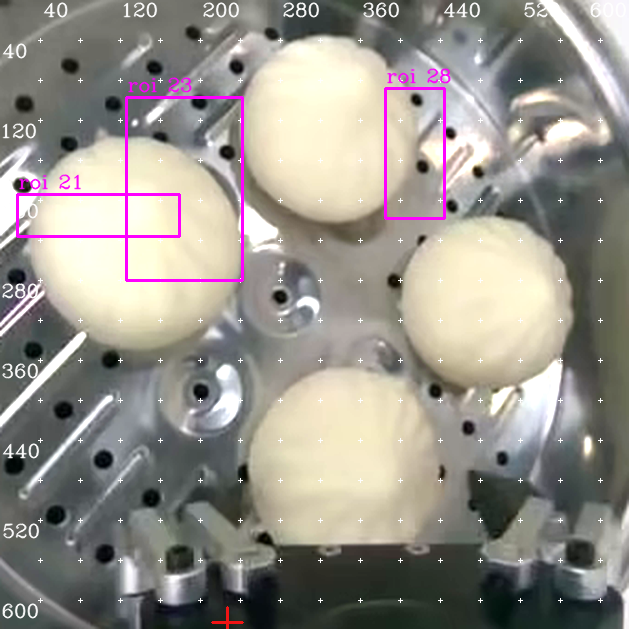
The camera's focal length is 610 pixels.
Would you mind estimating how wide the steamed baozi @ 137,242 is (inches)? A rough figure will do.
3 in.
